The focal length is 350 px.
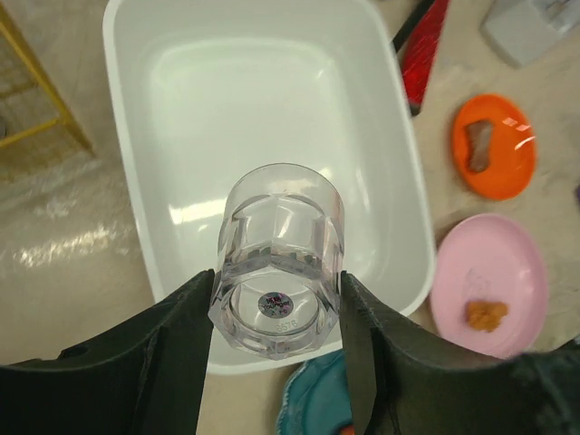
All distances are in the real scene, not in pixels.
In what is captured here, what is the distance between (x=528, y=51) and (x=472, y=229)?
0.281 meters

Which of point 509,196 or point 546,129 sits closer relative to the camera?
point 509,196

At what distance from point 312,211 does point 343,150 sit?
0.301 metres

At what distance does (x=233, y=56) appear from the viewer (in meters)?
0.393

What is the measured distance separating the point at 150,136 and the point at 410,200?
0.275 metres

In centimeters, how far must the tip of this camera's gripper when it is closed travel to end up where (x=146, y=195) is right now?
20.0

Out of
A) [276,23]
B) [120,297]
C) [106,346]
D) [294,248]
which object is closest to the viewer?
[106,346]

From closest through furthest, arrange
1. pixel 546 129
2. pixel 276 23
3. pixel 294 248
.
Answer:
pixel 294 248, pixel 276 23, pixel 546 129

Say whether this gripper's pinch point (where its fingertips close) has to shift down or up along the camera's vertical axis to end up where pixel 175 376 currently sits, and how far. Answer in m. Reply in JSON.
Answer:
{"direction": "down", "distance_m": 0.017}

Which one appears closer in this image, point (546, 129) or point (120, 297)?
point (120, 297)

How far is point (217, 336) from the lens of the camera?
33.1cm

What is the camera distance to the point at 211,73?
0.384 metres

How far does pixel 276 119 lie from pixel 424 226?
202 mm

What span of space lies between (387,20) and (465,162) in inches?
8.65

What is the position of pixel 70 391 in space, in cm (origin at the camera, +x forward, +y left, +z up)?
(5.0, 3.2, -2.4)

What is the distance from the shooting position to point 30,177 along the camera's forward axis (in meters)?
0.325

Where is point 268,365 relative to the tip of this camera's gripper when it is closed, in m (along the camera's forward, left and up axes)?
(0.155, 0.015, -0.101)

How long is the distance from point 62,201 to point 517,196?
0.583 meters

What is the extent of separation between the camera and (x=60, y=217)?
13.01 inches

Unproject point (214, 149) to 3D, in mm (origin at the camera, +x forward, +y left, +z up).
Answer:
(379, 88, 76)

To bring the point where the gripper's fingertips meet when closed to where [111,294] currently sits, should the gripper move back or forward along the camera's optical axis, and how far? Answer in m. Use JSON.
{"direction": "forward", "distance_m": 0.191}

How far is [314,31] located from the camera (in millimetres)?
403

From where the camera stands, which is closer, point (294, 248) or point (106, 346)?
point (106, 346)

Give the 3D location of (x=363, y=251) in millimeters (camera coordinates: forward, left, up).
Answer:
(426, -82, -37)

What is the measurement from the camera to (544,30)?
1.575 ft

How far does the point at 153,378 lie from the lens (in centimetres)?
7.9

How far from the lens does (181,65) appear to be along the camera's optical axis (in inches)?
14.71
